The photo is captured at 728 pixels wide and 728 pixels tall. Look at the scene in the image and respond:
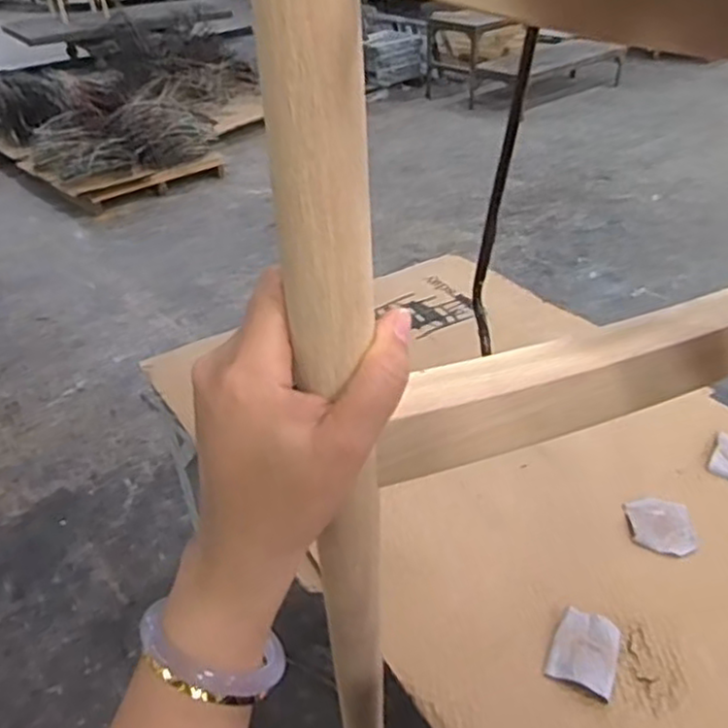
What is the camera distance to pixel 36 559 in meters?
2.055

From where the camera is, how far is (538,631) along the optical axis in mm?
1082

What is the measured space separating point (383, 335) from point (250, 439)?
0.229 feet

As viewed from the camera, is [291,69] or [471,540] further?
[471,540]

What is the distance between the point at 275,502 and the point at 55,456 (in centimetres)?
240.6

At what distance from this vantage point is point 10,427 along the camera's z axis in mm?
2572

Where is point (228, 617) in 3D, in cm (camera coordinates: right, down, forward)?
(-6.0, 11.2, 30.9)

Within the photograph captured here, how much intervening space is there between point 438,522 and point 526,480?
0.214 metres

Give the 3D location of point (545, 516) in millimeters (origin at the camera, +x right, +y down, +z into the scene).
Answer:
(335, 283, 1291)

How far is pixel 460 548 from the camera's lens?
1.228 m

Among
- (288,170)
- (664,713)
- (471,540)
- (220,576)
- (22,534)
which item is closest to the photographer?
(288,170)

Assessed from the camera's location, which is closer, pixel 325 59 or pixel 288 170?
pixel 325 59

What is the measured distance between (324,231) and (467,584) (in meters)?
1.021

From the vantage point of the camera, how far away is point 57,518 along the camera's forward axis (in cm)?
219.2

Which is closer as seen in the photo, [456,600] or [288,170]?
[288,170]

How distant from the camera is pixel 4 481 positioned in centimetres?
234.8

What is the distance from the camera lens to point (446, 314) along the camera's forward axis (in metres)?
1.904

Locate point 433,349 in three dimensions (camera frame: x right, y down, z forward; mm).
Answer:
(181, -37, 1823)

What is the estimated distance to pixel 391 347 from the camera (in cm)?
29.2

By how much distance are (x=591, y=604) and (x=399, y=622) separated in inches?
12.24

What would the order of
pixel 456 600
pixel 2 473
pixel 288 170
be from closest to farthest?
pixel 288 170 → pixel 456 600 → pixel 2 473

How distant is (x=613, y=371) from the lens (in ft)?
1.284

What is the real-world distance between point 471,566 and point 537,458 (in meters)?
0.314
